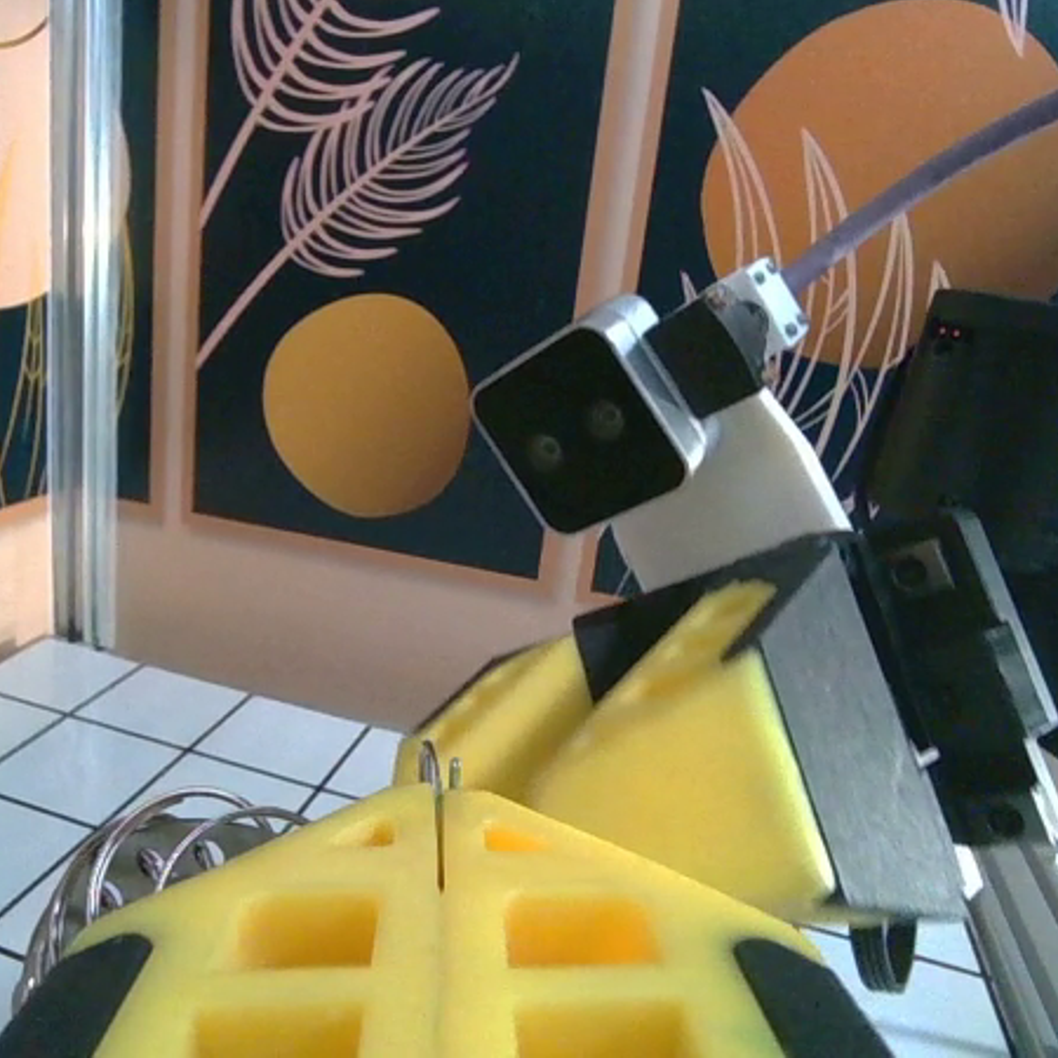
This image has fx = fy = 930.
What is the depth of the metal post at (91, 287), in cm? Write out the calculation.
Actual span ≈ 5.3 cm
Edge pixels: (53, 287), (118, 288)
Span in pixels = sqrt((118 - 53)^2 + (288 - 287)^2) = 65 px
Distance from the camera = focal length * actual span / span in pixels = 930 * 5.3 / 65 = 75.8 cm
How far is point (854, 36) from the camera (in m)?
0.582
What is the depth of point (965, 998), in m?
0.493
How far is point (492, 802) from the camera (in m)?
0.087
